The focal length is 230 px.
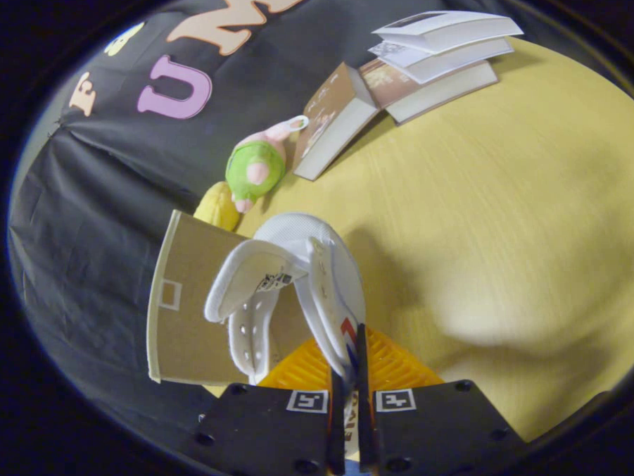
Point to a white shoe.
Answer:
(318, 281)

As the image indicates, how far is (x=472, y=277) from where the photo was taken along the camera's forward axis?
0.447 ft

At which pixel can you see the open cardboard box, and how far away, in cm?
(184,309), 24.1 cm

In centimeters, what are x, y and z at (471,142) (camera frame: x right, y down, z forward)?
(14.2, -10.7, 16.6)

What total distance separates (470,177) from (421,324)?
0.485 feet

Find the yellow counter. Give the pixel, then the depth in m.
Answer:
(529, 189), 0.114 m

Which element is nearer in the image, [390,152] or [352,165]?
[390,152]

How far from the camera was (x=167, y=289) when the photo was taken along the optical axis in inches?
9.37

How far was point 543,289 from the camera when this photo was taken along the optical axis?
9.0 centimetres

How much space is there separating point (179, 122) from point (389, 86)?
2.670ft

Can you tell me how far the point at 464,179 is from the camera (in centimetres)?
16.5

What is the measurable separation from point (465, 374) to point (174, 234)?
1.197 feet

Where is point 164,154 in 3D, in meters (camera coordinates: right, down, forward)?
(-0.672, -0.401, 0.767)

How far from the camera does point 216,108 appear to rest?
0.644 meters

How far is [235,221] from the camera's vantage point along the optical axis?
570mm

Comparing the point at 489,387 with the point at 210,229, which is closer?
the point at 489,387

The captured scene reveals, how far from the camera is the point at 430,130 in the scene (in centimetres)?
20.8

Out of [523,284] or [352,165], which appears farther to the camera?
[352,165]

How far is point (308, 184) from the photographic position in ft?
1.219

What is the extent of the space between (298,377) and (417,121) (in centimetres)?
30.5
